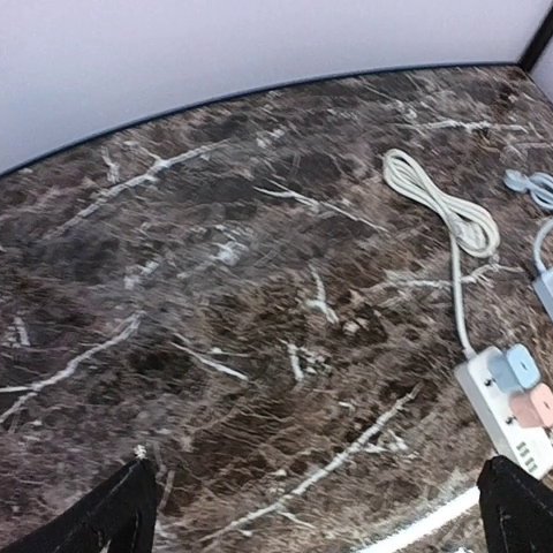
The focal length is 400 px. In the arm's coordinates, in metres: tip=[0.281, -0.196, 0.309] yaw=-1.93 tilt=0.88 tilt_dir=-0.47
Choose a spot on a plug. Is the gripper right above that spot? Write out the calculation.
Plug: pixel (515, 373)
Where the gripper would land: (284, 464)
Gap right in the image ≈ 0.221 m
Gap up in the image ≈ 0.072 m
Image right, in the arm's axes = (cos(yaw), sin(yaw)) = (cos(-1.93), sin(-1.93)) = (-0.352, -0.936)
Image up, in the arm's axes = (-sin(yaw), cos(yaw)) = (0.936, -0.352)
Move = gap right · image right + gap up · image up = 0.221 · (-0.352, -0.936) + 0.072 · (0.936, -0.352) = (-0.010, -0.232) m
Goal = tip + move = (0.281, -0.196) + (-0.010, -0.232) = (0.271, -0.428) m
Distance to move = √((-0.010)² + (-0.232)²) = 0.232 m
Lined up (within 0.02 m)? 0.232 ≥ 0.02, so no
